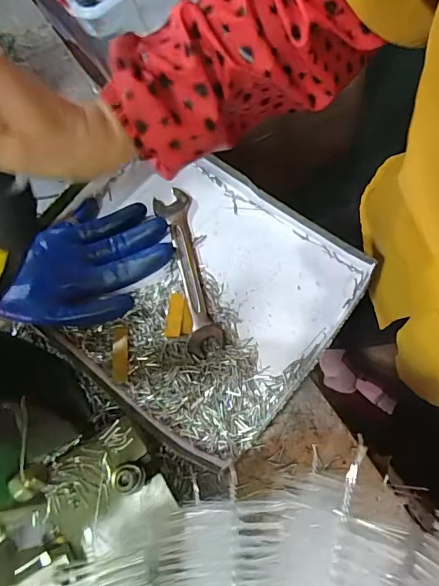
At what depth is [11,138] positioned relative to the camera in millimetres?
265

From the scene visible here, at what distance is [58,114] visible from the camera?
0.284 metres

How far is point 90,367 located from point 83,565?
0.544ft

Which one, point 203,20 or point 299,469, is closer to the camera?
point 203,20

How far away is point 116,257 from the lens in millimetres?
460

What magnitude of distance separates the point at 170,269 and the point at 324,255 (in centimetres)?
15.4

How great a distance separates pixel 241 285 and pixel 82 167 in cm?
19.7

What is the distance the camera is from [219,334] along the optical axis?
42.9 cm

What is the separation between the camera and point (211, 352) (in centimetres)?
42.5

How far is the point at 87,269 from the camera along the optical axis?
0.454m

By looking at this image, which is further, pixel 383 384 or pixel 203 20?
pixel 383 384

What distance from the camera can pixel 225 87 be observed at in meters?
0.309

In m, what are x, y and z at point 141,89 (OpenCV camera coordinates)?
(-0.043, -0.118, 0.283)

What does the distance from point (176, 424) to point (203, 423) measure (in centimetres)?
2.4

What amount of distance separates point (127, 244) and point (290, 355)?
195 millimetres

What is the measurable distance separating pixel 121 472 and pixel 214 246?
0.226 m

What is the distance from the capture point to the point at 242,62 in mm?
303

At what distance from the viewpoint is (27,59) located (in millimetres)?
590

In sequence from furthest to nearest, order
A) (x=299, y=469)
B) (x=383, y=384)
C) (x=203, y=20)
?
1. (x=383, y=384)
2. (x=299, y=469)
3. (x=203, y=20)

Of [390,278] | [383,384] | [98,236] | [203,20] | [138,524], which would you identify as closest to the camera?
[203,20]

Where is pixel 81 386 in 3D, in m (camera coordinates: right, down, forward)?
(-0.124, 0.089, 0.444)

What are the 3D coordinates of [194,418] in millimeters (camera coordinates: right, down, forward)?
(-19, 113, 406)

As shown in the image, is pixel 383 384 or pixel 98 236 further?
pixel 383 384
